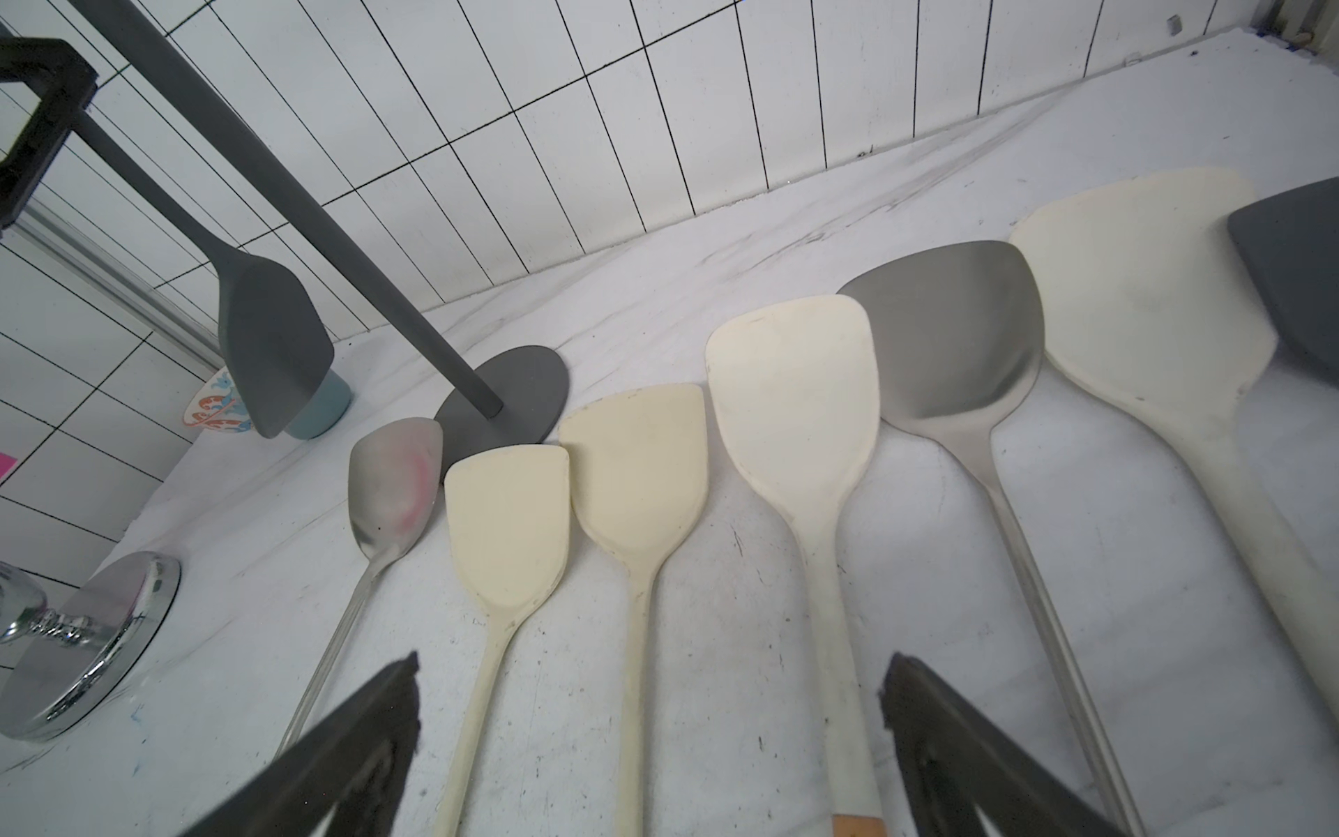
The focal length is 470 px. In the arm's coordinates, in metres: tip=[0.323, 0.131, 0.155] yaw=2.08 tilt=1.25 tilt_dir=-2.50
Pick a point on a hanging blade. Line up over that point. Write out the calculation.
Hanging blade: pixel (271, 347)
Spot straight below the gripper: (779, 787)
Error right in the picture ≈ -0.239 m
Error up in the picture ≈ 0.191 m
Picture right, in the arm's axes = (cos(yaw), sin(yaw)) = (cos(2.08), sin(2.08)) = (-0.487, 0.873)
Picture up, in the arm's axes = (-sin(yaw), cos(yaw)) = (-0.873, -0.487)
Move = error right × picture right + error up × picture up = -0.239 × (-0.487, 0.873) + 0.191 × (-0.873, -0.487) = (-0.050, -0.302) m
New position = tip + move = (0.323, 0.131) + (-0.050, -0.302) = (0.273, -0.171) m
Length of the move = √((-0.050)² + (-0.302)²) = 0.306 m
Lined up to begin with (within 0.02 m)? 0.306 ≥ 0.02, so no
